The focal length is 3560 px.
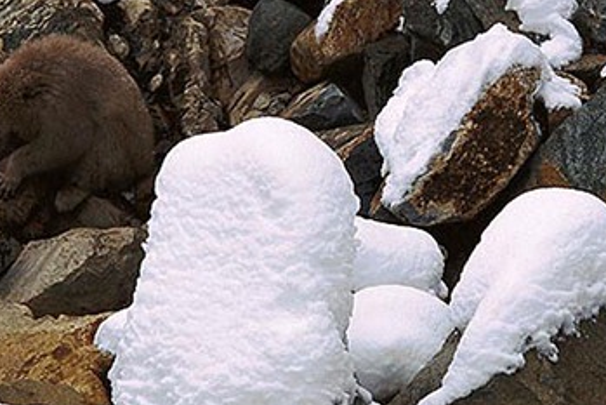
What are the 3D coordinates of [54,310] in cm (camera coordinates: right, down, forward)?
(-113, 49, 1615)

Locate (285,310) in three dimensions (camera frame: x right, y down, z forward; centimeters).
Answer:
(-5, 32, 1049)

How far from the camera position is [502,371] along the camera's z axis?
10483 mm

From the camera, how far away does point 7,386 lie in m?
14.4

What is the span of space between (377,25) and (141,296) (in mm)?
8561

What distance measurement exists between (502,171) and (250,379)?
5718 mm

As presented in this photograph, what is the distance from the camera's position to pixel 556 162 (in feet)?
52.2

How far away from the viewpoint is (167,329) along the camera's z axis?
10713 mm

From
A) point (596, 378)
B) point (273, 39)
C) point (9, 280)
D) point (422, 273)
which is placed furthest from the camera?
point (273, 39)

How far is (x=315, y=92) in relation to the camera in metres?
19.5

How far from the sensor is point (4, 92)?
58.0 feet

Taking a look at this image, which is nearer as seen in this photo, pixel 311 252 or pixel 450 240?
pixel 311 252

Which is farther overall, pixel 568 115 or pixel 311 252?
pixel 568 115

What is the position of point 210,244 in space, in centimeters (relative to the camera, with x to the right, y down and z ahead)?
(-28, 13, 1079)

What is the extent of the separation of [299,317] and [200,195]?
62 centimetres

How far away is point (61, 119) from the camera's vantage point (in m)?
17.8

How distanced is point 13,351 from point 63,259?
1.81m

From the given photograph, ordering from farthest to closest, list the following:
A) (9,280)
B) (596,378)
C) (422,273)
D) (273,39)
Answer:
1. (273,39)
2. (9,280)
3. (422,273)
4. (596,378)

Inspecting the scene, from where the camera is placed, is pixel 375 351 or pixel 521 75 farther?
pixel 521 75

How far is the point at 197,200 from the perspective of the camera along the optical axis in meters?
10.9

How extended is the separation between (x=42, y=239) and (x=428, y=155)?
3078 mm

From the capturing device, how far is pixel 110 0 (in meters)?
21.8

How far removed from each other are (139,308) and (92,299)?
524 centimetres
